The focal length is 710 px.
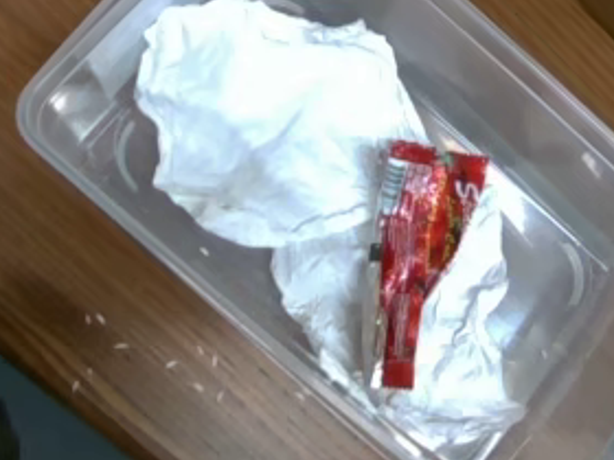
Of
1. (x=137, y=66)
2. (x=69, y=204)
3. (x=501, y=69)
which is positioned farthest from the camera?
(x=69, y=204)

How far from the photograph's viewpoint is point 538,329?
1.418 feet

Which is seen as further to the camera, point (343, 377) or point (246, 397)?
point (246, 397)

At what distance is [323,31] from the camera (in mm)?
395

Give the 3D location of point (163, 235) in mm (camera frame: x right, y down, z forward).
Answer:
(-78, 2, 402)

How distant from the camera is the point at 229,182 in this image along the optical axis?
397 mm

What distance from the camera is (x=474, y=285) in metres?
0.406

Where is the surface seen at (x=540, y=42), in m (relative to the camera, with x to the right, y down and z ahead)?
(0.155, -0.124, 0.455)

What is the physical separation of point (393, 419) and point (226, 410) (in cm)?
9.2

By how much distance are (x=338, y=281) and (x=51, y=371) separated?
15.9 cm

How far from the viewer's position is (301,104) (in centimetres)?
40.2

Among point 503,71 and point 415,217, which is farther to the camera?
point 415,217

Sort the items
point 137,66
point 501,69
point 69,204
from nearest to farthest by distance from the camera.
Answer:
point 501,69 < point 137,66 < point 69,204

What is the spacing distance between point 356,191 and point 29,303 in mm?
185

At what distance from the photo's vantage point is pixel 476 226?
40.2 cm

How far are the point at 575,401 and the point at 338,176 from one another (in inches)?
7.65

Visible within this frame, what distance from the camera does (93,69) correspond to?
1.092 ft

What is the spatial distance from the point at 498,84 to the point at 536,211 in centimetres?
10.3

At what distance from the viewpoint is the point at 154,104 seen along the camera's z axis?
0.383 m

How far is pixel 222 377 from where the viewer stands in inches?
15.97

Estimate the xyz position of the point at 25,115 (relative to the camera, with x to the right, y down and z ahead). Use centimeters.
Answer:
(-11.6, -4.8, 30.0)

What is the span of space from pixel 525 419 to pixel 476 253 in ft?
0.343
